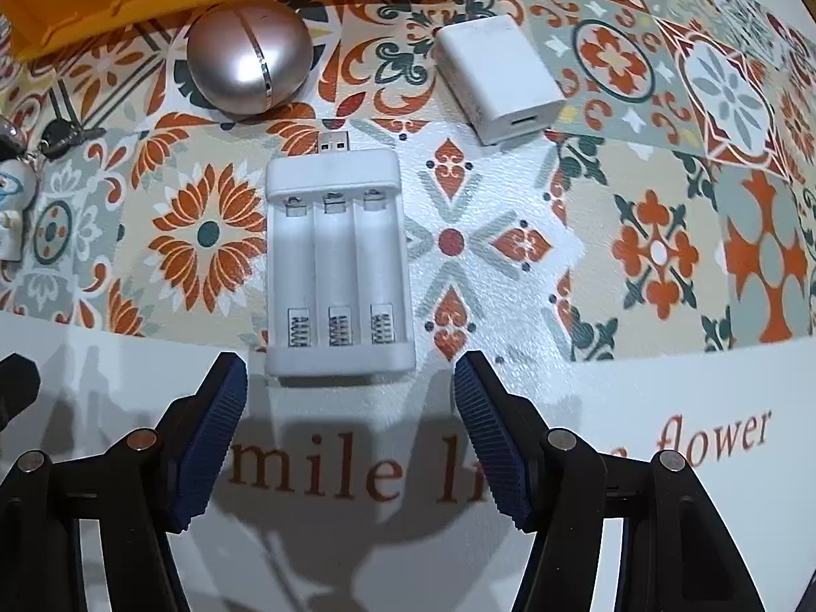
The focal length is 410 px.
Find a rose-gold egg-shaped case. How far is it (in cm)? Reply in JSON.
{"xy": [248, 60], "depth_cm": 13.7}
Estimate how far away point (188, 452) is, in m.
0.07
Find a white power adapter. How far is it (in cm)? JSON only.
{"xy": [501, 76], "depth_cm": 13.1}
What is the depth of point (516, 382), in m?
0.13
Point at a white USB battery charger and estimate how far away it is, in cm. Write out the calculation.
Pixel: (340, 261)
Edges: (334, 151), (341, 377)
Size in pixels = √((341 − 334)² + (377 − 151)²) = 226 px
Real size ≈ 7.5 cm
Distance from the camera = focal length × real size ÷ size in pixels = 410 × 7.5 ÷ 226 = 13.6 cm
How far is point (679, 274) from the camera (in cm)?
13.0
